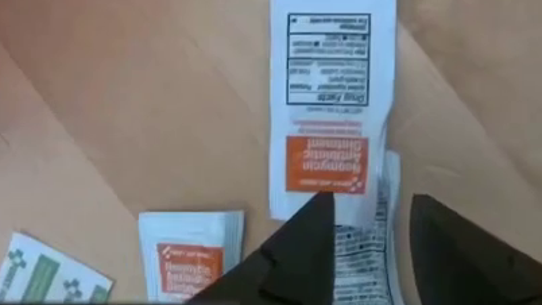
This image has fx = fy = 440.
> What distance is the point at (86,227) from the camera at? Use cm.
~13.5cm
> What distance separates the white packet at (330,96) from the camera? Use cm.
~11.4cm
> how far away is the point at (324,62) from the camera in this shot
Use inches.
~4.5in
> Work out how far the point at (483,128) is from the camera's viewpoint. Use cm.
~10.4cm
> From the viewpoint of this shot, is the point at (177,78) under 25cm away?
yes
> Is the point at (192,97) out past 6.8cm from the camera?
yes
